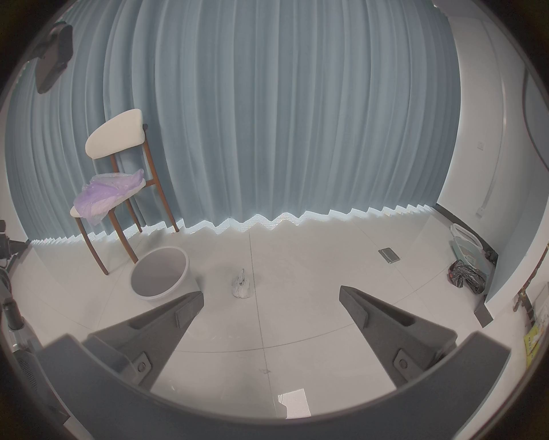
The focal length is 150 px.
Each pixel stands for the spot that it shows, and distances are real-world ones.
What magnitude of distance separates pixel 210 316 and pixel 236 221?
2.155 feet

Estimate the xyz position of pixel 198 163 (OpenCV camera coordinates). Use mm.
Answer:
(-426, -321, 746)

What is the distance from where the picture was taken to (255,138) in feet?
2.519

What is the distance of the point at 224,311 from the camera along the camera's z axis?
0.526 metres

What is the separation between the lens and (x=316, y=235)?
0.935m

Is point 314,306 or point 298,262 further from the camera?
point 298,262

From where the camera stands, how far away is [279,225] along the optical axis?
1.026 meters

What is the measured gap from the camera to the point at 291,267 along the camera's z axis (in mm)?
725

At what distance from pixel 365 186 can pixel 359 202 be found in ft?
0.455

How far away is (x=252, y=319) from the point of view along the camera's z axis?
0.509 meters

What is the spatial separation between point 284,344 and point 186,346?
360 millimetres

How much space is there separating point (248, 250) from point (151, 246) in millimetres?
667

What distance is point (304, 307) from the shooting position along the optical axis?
553 millimetres

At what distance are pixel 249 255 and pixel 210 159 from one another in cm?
57.0

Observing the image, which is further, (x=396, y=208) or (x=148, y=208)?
(x=396, y=208)

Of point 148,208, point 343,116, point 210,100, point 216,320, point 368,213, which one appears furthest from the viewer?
point 368,213

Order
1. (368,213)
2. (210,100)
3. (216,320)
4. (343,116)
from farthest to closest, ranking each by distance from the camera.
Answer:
(368,213)
(343,116)
(210,100)
(216,320)

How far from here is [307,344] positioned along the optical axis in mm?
428

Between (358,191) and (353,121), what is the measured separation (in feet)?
1.649

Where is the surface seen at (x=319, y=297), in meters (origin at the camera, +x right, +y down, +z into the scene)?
(0.194, 0.331, 0.587)

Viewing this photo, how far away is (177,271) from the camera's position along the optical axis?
0.544 metres

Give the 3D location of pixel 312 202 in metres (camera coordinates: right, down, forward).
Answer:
(0.267, -0.135, 1.048)
